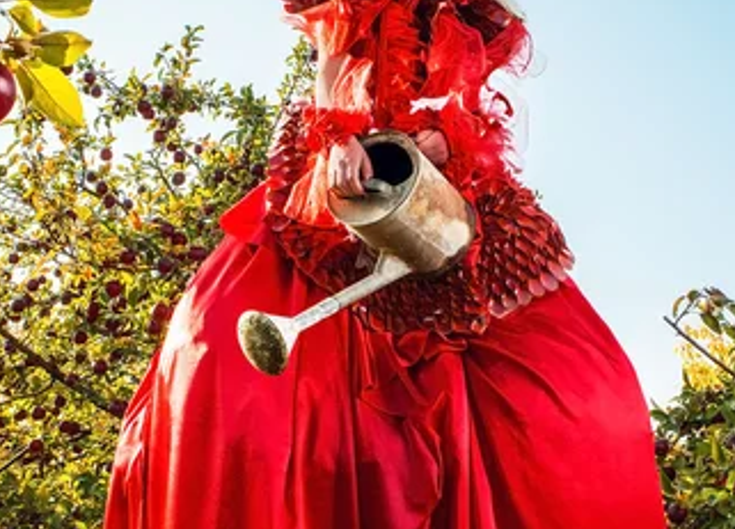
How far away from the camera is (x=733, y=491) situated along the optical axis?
99.9 inches

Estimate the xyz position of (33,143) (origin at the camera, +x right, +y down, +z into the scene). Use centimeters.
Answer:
(-116, -42, 386)

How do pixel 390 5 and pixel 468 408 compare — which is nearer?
pixel 468 408

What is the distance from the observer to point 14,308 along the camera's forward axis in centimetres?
353

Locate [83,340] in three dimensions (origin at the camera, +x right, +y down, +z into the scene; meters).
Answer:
(-0.89, 0.24, 3.47)

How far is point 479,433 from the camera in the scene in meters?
1.87

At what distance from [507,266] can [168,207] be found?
1.94 meters

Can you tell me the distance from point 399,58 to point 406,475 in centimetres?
86

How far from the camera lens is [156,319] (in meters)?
3.24

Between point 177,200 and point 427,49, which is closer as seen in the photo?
point 427,49

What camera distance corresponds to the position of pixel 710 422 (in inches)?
109

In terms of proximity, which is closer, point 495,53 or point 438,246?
point 438,246

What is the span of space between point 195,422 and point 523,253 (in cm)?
68

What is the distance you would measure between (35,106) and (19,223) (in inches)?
119

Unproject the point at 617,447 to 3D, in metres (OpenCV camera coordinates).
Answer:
(0.43, 0.31, 1.90)

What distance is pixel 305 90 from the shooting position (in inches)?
163

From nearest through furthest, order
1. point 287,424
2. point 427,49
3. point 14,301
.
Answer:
1. point 287,424
2. point 427,49
3. point 14,301

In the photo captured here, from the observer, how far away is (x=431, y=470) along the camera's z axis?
1.77 meters

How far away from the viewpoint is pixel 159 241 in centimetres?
352

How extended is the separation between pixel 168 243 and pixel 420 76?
151 cm

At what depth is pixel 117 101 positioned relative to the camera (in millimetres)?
4036

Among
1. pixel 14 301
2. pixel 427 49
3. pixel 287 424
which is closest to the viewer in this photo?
pixel 287 424

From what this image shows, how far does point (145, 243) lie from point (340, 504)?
6.31 feet
